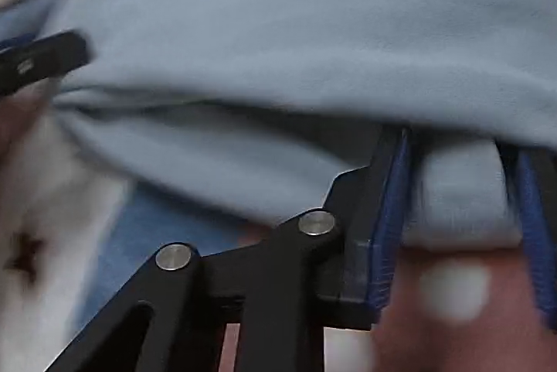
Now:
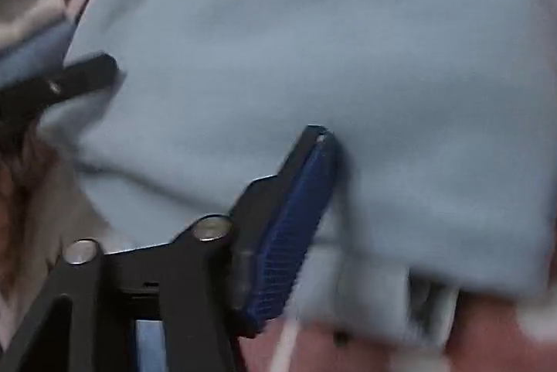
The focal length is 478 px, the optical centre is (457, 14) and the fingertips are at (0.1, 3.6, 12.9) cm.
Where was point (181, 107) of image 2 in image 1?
[202, 42]
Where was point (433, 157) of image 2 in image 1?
[483, 50]
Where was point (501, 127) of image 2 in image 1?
[542, 24]
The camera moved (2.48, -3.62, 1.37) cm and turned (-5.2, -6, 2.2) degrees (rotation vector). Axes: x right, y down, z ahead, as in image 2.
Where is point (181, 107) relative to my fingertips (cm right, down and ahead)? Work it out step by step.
Match in image 1: (202, 42)
Lens distortion: too large to triangulate
Estimated depth ≈ 16.3 cm
Right of the camera ≈ -10.9 cm
Down from the camera ≈ 3.7 cm
From the fingertips = (right, down, depth) - fingertips = (-10.9, 3.7, 16.3) - (0.1, 3.6, 12.9) = (-11.0, 0.1, 3.4) cm
Between the fingers? no
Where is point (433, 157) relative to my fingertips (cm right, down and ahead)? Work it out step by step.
Match in image 1: (483, 50)
Lens distortion: small
Corrected for the turn = (483, 50) rotated by (5.2, 6, -2.2) degrees = (534, 5)
Shift in y = 5 - 157 = -152 px
Pixels from centre = 5 - 14 = -9 px
Depth = (focal length * move down - pixels from centre * move ahead) / shift = (478 * (-3.62) - (-9) * 1.37) / (-152) = (-1730.36 - (-12.33)) / (-152) = -1718.03 / (-152) = 11.3 cm
Right of the camera = (x - centre x) * depth / focal length = (433 - 457) * 11.3 / 478 = -0.6 cm
Down from the camera = (y - centre y) * depth / focal length = (157 - 14) * 11.3 / 478 = 3.4 cm
From the fingertips = (right, down, depth) - fingertips = (-0.6, 3.4, 11.3) - (0.1, 3.6, 12.9) = (-0.7, -0.2, -1.6) cm
Between the fingers? yes
